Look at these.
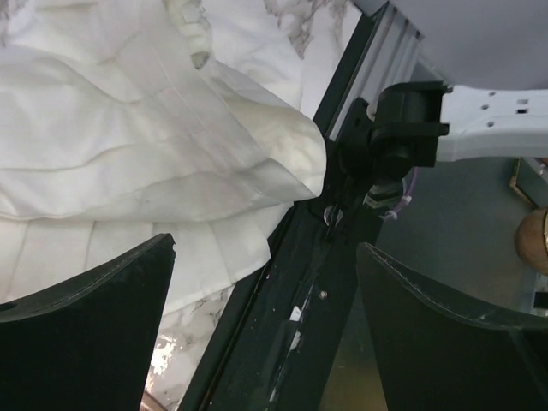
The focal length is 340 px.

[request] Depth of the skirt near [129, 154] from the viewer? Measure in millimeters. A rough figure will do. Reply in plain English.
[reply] Approximately 322 millimeters.
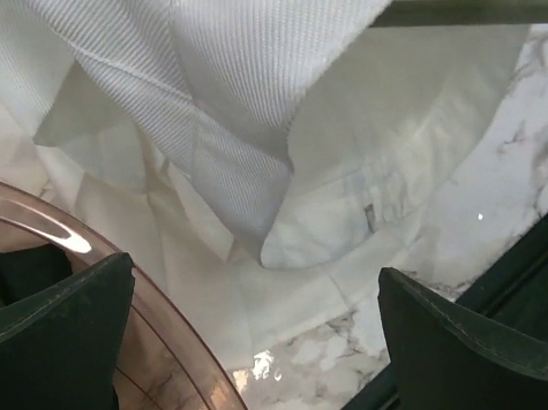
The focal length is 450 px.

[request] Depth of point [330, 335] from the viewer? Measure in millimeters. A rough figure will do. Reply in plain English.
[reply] Depth: 324 millimeters.
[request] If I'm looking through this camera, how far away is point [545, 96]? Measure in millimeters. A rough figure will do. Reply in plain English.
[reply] About 363 millimeters.
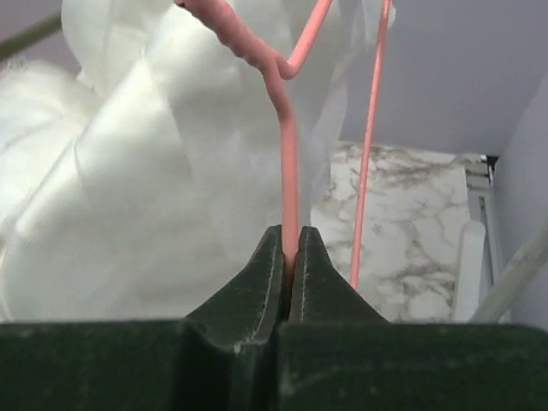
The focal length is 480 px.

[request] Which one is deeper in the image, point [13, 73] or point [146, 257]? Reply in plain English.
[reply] Point [13, 73], I'd say.
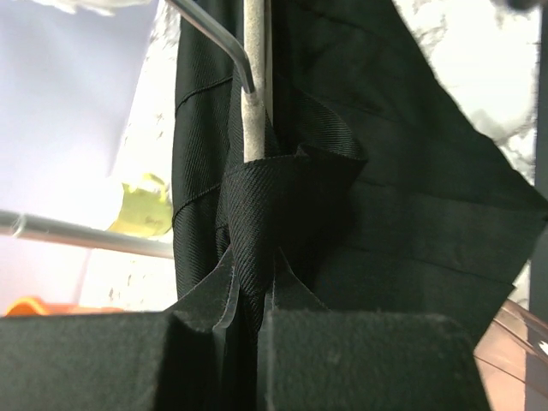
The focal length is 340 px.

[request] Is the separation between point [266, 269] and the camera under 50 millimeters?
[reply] No
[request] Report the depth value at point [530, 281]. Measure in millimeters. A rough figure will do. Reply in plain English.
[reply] Somewhere near 317 millimeters.
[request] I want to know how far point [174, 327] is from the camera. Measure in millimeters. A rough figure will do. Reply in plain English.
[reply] About 40 millimeters.
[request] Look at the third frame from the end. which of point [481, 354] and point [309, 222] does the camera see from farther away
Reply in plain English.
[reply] Farther: point [309, 222]
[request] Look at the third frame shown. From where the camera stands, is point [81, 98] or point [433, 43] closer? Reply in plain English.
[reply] Point [81, 98] is in front.
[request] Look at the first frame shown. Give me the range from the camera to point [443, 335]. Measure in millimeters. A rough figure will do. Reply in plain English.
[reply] 70 millimeters from the camera.
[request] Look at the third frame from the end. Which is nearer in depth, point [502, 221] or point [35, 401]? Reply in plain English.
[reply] Should be point [35, 401].
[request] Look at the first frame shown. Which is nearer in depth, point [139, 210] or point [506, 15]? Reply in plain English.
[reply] Looks like point [139, 210].
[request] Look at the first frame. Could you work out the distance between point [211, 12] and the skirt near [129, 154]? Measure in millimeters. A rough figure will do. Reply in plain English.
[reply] I'd say 214 millimeters.
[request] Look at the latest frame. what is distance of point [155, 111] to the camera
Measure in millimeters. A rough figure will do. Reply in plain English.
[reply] 680 millimeters from the camera.
